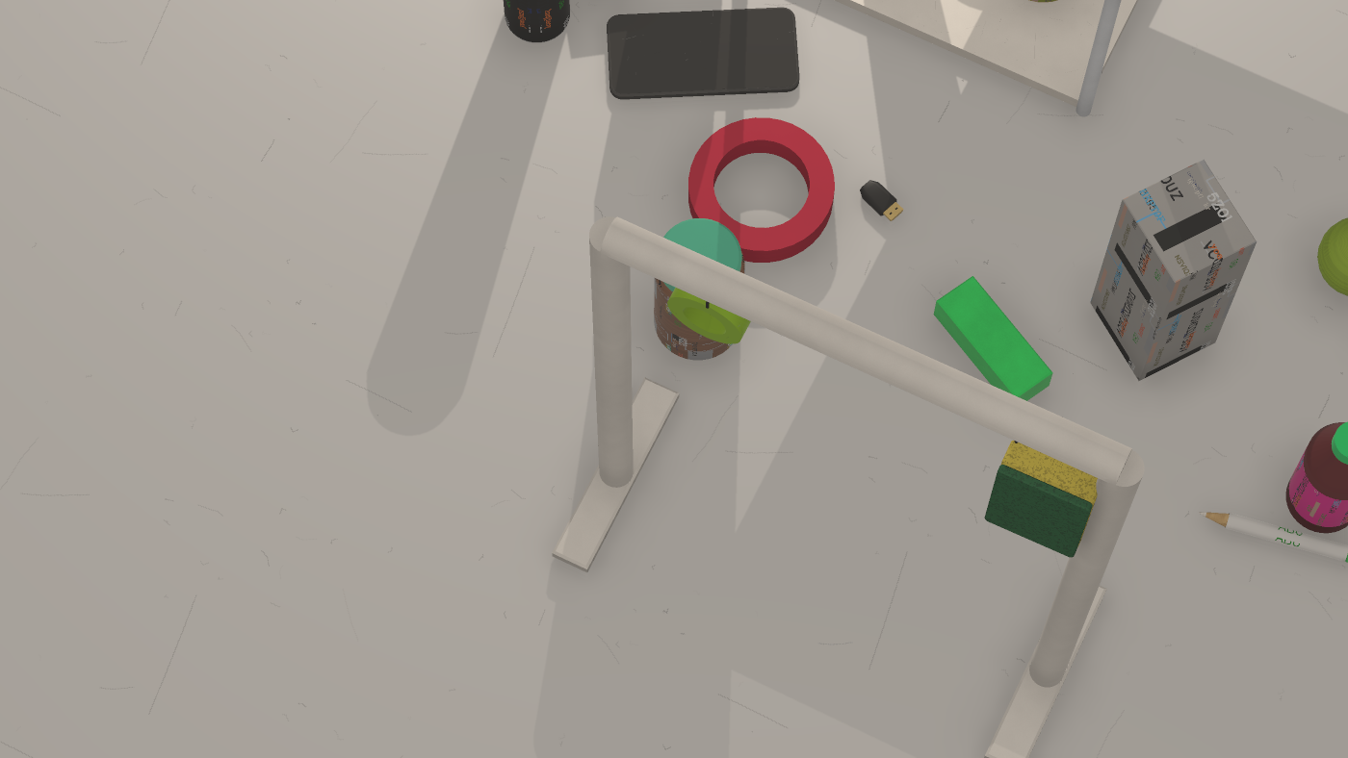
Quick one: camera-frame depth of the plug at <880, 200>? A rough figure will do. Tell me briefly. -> Approximately 2.7 meters.
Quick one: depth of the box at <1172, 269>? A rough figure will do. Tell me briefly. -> Maybe 2.5 meters.
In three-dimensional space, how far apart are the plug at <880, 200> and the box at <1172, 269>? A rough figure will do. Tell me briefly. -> Looks like 0.3 meters.
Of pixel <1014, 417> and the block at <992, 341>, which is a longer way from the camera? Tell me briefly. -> The block at <992, 341> is the farther one.
